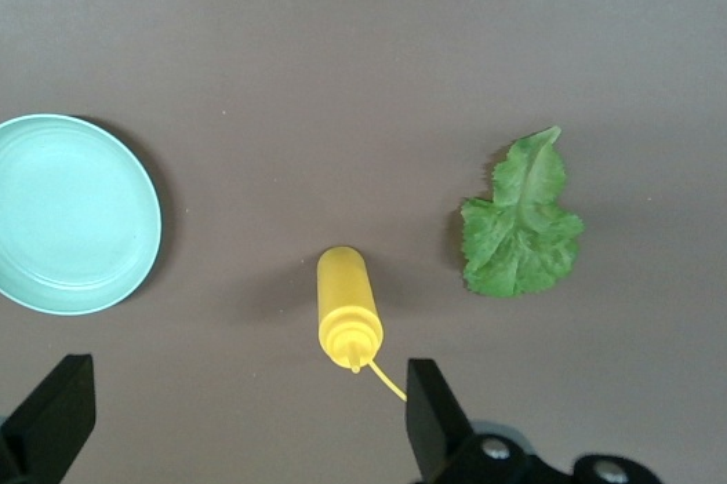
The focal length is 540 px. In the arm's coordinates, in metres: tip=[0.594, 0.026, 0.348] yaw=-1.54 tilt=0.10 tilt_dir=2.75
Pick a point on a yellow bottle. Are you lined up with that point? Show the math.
Yellow bottle: pixel (349, 326)
Going straight down, the gripper lands at: (289, 164)
Gap right in the picture ≈ 0.046 m
Gap up in the picture ≈ -0.089 m
Picture right, in the arm's axes = (cos(yaw), sin(yaw)) = (cos(-1.54), sin(-1.54)) = (0.031, -1.000)
Picture up, in the arm's axes = (-sin(yaw), cos(yaw)) = (1.000, 0.031)
Move = gap right · picture right + gap up · picture up = 0.046 · (0.031, -1.000) + (-0.089) · (1.000, 0.031) = (-0.088, -0.049) m
Target = tip + move = (0.594, 0.026) + (-0.088, -0.049) = (0.506, -0.023) m
Length of the move = √((-0.088)² + (-0.049)²) = 0.101 m
Lined up (within 0.02 m)? 0.101 ≥ 0.02, so no
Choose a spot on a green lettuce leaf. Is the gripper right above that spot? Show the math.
Green lettuce leaf: pixel (518, 236)
Going straight down, the gripper lands at: (289, 164)
Gap right in the picture ≈ 0.218 m
Gap up in the picture ≈ -0.070 m
Picture right, in the arm's axes = (cos(yaw), sin(yaw)) = (cos(-1.54), sin(-1.54)) = (0.031, -1.000)
Picture up, in the arm's axes = (-sin(yaw), cos(yaw)) = (1.000, 0.031)
Move = gap right · picture right + gap up · picture up = 0.218 · (0.031, -1.000) + (-0.070) · (1.000, 0.031) = (-0.063, -0.220) m
Target = tip + move = (0.594, 0.026) + (-0.063, -0.220) = (0.531, -0.194) m
Length of the move = √((-0.063)² + (-0.220)²) = 0.229 m
Lined up (within 0.02 m)? 0.229 ≥ 0.02, so no
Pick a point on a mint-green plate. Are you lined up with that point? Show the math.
Mint-green plate: pixel (55, 204)
Going straight down, the gripper lands at: (289, 164)
Gap right in the picture ≈ -0.228 m
Gap up in the picture ≈ -0.039 m
Picture right, in the arm's axes = (cos(yaw), sin(yaw)) = (cos(-1.54), sin(-1.54)) = (0.031, -1.000)
Picture up, in the arm's axes = (-sin(yaw), cos(yaw)) = (1.000, 0.031)
Move = gap right · picture right + gap up · picture up = -0.228 · (0.031, -1.000) + (-0.039) · (1.000, 0.031) = (-0.046, 0.227) m
Target = tip + move = (0.594, 0.026) + (-0.046, 0.227) = (0.548, 0.253) m
Length of the move = √((-0.046)² + 0.227²) = 0.232 m
Lined up (within 0.02 m)? 0.232 ≥ 0.02, so no
